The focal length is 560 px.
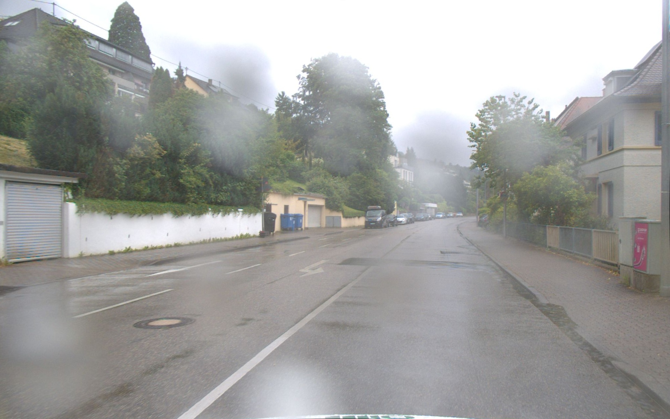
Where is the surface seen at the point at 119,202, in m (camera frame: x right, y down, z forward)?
(-7.92, -0.12, 20.20)

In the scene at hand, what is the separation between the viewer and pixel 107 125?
64.1ft

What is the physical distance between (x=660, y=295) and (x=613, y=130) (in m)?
19.3

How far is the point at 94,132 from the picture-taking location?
60.9ft

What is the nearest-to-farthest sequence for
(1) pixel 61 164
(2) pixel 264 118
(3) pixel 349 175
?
(1) pixel 61 164, (2) pixel 264 118, (3) pixel 349 175

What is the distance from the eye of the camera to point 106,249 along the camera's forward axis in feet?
63.5

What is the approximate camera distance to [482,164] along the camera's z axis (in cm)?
3013

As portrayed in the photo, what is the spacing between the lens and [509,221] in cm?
3593

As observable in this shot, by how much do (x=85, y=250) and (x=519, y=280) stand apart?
529 inches

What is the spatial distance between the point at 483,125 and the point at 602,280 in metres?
17.3

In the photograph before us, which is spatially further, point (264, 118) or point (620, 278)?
point (264, 118)

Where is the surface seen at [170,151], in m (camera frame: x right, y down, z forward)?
(-7.25, -2.24, 23.98)

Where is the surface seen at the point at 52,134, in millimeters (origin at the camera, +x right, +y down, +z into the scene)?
(-9233, -2196, 18067)

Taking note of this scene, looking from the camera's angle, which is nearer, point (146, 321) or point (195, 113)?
point (146, 321)

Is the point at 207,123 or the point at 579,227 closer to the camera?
the point at 579,227

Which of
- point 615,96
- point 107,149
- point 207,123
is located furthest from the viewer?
point 207,123

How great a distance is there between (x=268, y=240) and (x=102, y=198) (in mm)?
12336

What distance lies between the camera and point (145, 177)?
2211 cm

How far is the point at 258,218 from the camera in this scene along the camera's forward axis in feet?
114

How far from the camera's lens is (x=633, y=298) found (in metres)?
10.1

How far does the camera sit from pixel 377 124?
3094 inches

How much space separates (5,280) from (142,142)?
9.80 metres

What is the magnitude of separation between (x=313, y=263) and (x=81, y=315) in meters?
7.78
